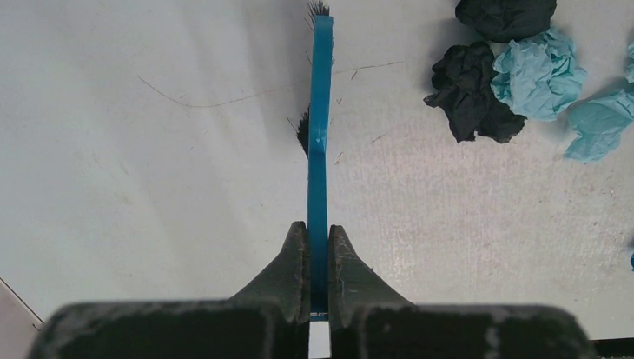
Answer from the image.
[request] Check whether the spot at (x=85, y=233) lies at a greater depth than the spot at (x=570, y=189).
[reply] Yep.
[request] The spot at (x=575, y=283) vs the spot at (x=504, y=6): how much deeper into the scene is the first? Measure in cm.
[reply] Roughly 14 centimeters.
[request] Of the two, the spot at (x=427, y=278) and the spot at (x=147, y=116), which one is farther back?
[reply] The spot at (x=427, y=278).
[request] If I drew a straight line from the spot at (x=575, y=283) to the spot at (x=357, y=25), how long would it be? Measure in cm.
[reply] Roughly 30 centimeters.
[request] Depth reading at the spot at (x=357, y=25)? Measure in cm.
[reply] Roughly 22 centimeters.
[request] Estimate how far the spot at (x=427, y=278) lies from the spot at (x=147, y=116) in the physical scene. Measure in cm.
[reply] Roughly 26 centimeters.
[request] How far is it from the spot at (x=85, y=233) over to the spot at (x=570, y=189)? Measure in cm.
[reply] Roughly 40 centimeters.
